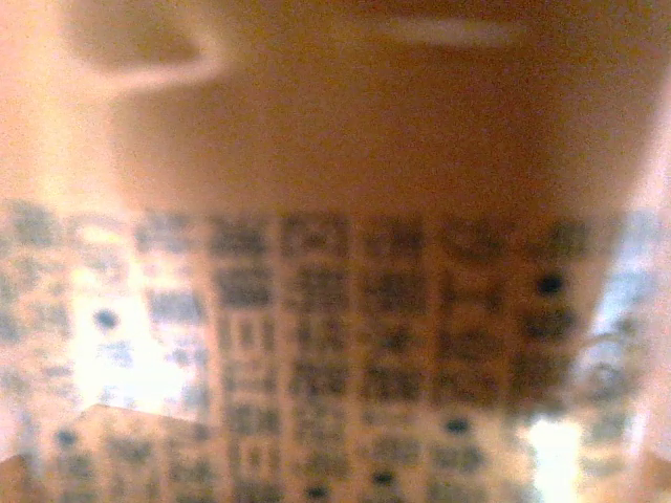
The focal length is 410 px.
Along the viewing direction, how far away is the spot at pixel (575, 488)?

2.0in

